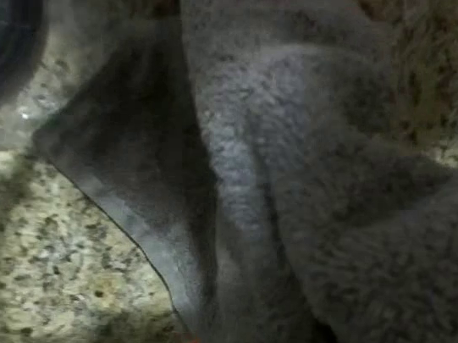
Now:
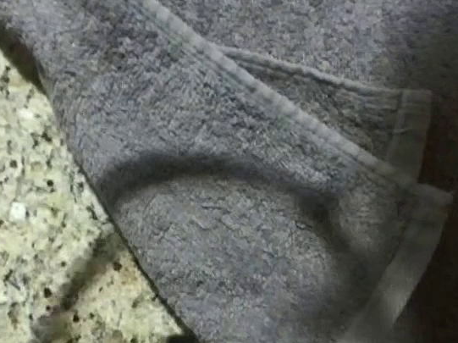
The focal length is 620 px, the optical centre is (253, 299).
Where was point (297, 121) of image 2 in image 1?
out of view
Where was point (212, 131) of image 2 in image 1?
out of view
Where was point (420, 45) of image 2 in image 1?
out of view
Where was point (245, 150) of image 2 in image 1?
out of view
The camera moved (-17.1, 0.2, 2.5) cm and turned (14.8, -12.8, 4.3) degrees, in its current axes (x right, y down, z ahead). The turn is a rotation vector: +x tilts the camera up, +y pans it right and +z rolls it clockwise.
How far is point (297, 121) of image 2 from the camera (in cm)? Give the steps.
Match in image 1: out of view, so can't triangulate
Estimated depth ~ 28.8 cm
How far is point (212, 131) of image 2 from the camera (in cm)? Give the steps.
Match in image 1: out of view, so can't triangulate
Estimated depth ~ 28.7 cm
